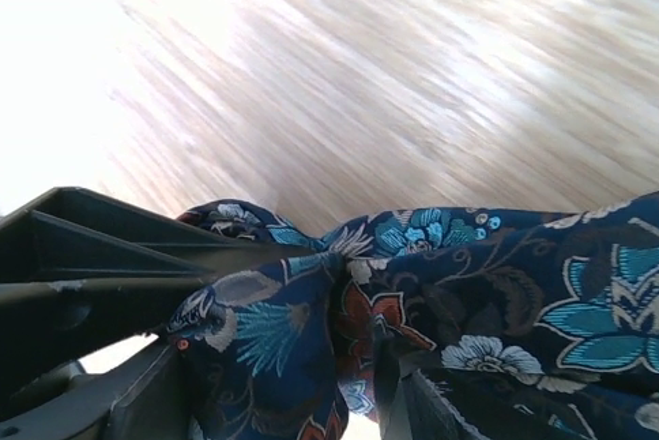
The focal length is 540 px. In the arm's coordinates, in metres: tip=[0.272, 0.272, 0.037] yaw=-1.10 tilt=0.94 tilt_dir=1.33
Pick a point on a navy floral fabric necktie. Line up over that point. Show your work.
Navy floral fabric necktie: pixel (267, 343)
Going straight down, the gripper lands at: (346, 314)
Gap right in the picture ≈ 0.019 m, ignoring height (the point only appears left of the landing spot because of the viewpoint)
Gap up in the picture ≈ 0.013 m, ignoring height (the point only appears below the landing spot because of the viewpoint)
Picture right, in the arm's axes = (cos(yaw), sin(yaw)) = (cos(-1.10), sin(-1.10)) = (0.454, -0.891)
Picture up, in the arm's axes = (-sin(yaw), cos(yaw)) = (0.891, 0.454)
Move = gap right · picture right + gap up · picture up = 0.019 · (0.454, -0.891) + 0.013 · (0.891, 0.454) = (0.020, -0.011) m
Goal = tip + move = (0.272, 0.272) + (0.020, -0.011) = (0.292, 0.261) m
Length of the move = √(0.020² + (-0.011)²) = 0.023 m
Lined up to begin with (within 0.02 m)? 0.023 ≥ 0.02, so no
